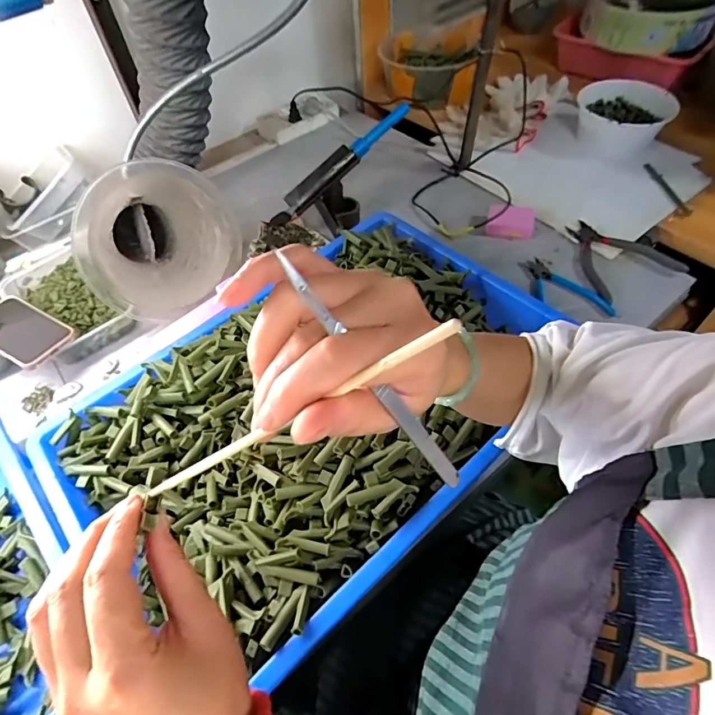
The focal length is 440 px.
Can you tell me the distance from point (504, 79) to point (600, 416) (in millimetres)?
990

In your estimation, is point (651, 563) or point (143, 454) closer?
point (651, 563)

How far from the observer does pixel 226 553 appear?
410mm

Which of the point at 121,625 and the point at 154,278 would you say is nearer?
the point at 121,625

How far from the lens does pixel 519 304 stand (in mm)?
563

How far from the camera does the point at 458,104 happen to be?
3.125 ft

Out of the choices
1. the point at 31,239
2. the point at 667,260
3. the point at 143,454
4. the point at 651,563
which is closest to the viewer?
the point at 651,563

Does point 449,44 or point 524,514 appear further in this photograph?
point 449,44

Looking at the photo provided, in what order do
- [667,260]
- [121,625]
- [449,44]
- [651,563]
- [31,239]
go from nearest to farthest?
[121,625] → [651,563] → [667,260] → [31,239] → [449,44]

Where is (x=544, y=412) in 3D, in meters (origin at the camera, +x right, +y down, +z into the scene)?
(0.154, 0.045, 0.365)

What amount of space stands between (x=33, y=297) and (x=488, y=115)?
0.90m

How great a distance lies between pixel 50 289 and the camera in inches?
28.07

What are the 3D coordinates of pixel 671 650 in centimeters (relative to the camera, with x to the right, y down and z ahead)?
(14.4, 13.4, 20.3)

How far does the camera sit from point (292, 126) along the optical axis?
1.00m

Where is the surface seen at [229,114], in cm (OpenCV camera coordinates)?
(-39.2, -74.4, 135.8)

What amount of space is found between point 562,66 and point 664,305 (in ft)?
2.55

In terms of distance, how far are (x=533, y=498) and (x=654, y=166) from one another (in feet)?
2.04

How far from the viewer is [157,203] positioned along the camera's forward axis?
68.9 cm

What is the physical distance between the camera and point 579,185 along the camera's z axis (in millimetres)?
826

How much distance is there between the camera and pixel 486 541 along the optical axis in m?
0.56

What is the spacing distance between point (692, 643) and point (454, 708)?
0.647 ft

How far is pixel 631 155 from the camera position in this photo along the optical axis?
79.0 cm
